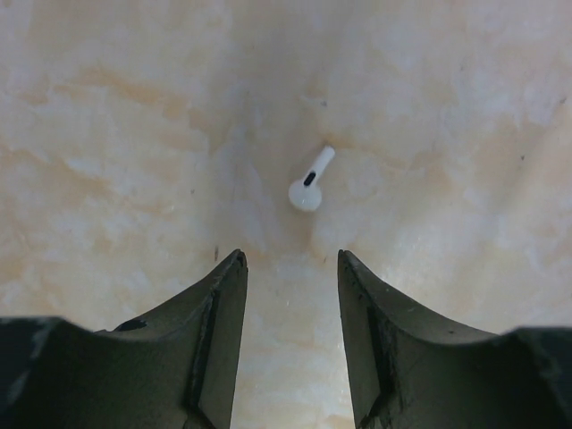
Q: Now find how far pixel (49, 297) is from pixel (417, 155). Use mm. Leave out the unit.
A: 206
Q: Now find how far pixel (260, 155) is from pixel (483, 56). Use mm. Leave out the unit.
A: 116
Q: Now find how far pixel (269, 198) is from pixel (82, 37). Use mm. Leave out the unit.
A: 115
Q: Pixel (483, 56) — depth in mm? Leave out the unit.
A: 165
